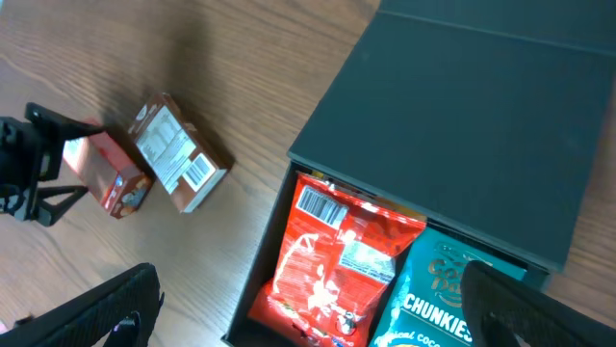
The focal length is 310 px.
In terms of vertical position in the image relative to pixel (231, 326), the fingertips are further up.
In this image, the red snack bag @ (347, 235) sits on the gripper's right.
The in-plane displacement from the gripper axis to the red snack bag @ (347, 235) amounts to 3.4 centimeters right and 7.9 centimeters down.
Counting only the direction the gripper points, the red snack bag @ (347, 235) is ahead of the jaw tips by 13.6 centimeters.
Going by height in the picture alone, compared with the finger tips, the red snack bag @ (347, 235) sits higher.
